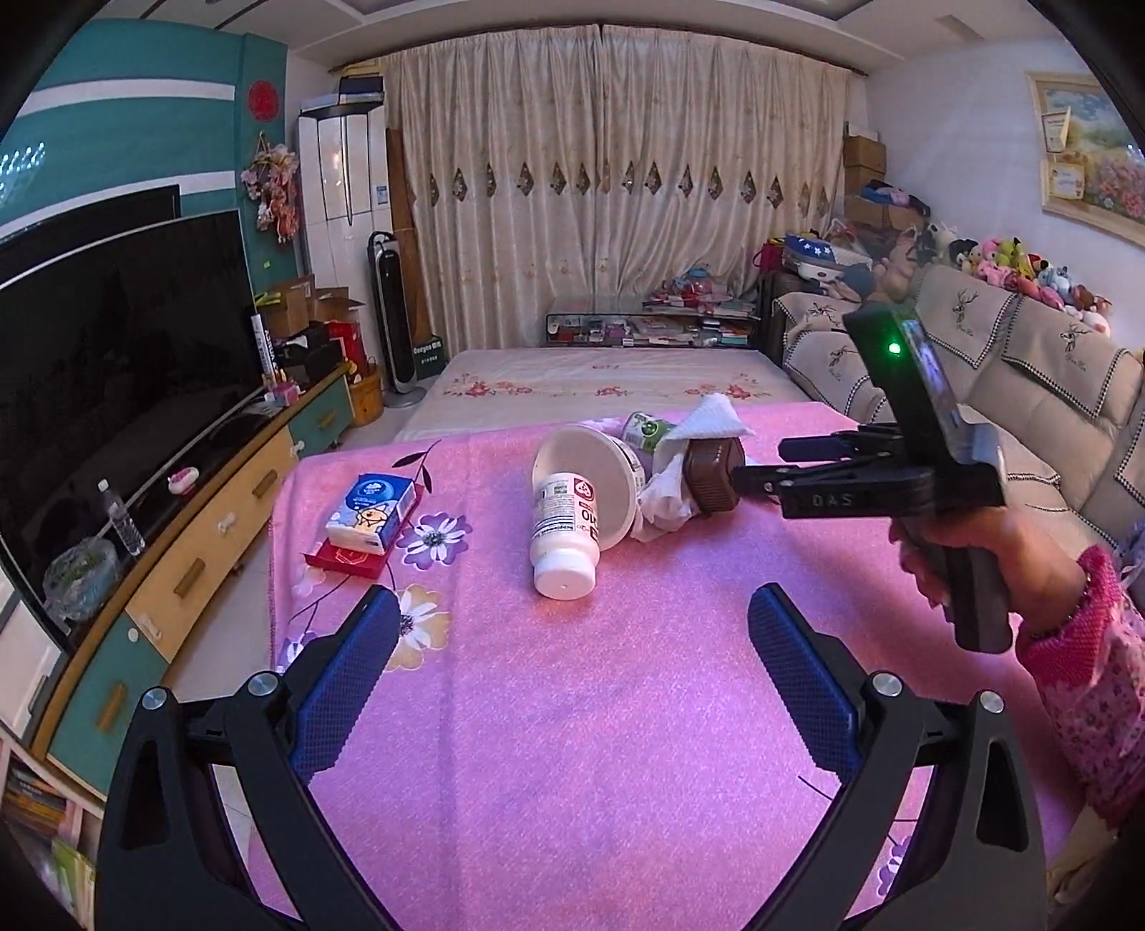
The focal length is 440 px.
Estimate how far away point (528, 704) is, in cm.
22.2
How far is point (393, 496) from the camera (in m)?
0.343
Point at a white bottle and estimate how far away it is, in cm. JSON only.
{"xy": [564, 534], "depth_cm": 27.7}
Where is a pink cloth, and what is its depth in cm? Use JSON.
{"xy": [573, 717], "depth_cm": 21.4}
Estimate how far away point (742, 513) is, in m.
0.352
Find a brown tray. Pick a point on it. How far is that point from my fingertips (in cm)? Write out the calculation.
Where the fingertips would meet: at (567, 587), depth ≈ 13.1 cm
Brown tray: at (713, 473), depth ≈ 31.3 cm
Ahead = object depth − fingertip depth = 31.3 − 13.1 = 18.2 cm
Right of the fingertips ≈ 10.7 cm
Down from the fingertips ≈ -3.4 cm
Distance = √(ahead² + right² + down²) = √(18.2² + 10.7² + (-3.4)²) = 21.4 cm
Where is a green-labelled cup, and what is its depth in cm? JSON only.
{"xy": [645, 430], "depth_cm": 37.5}
